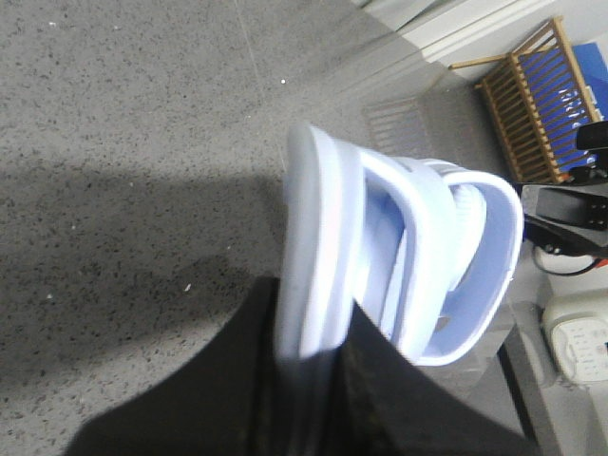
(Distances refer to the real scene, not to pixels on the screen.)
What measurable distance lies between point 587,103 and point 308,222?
1273mm

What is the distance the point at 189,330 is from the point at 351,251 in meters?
0.24

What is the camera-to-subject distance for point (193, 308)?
313 millimetres

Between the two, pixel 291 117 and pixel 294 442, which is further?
pixel 291 117

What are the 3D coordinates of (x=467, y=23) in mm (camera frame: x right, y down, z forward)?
(352, -396, 1012)

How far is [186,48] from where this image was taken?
39.6cm

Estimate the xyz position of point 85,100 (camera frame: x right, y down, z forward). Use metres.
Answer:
(-0.139, -0.068, 0.299)

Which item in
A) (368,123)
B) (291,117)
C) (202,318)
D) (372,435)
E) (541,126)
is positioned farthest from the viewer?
(541,126)

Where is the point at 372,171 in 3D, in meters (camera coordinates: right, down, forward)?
(0.019, -0.010, 0.131)

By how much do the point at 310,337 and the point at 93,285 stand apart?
0.21 m

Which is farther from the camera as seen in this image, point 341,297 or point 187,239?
point 187,239

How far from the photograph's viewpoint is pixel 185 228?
1.083ft

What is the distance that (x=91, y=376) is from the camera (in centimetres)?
24.6

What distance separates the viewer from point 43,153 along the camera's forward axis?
265 mm

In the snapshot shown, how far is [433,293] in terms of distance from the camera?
0.15 m

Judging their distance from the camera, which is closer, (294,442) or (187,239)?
(294,442)

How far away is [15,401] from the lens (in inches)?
8.48

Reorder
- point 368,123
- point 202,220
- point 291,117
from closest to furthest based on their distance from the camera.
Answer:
point 202,220
point 291,117
point 368,123

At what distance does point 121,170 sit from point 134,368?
12.3 centimetres

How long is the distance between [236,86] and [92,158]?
0.594 ft

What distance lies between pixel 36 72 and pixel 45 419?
7.54 inches

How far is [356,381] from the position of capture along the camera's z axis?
7.1cm

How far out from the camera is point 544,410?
3.252ft
